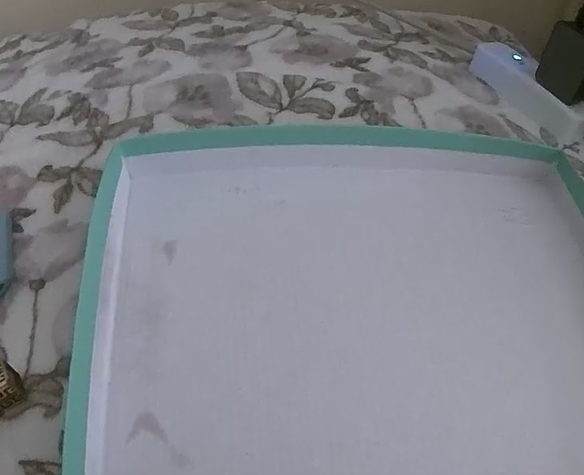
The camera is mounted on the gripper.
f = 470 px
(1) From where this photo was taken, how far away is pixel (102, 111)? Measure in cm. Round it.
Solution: 33 cm
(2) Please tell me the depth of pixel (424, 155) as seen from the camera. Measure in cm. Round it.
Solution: 29 cm
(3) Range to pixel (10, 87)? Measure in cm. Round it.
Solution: 37 cm
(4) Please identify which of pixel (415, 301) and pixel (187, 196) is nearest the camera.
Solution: pixel (415, 301)
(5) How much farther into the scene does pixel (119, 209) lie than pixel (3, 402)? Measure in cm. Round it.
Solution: 8 cm
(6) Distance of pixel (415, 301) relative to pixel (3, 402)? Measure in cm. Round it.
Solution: 21 cm
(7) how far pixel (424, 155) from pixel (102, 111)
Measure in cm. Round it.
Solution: 23 cm
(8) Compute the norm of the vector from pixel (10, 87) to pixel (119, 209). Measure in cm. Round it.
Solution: 24 cm
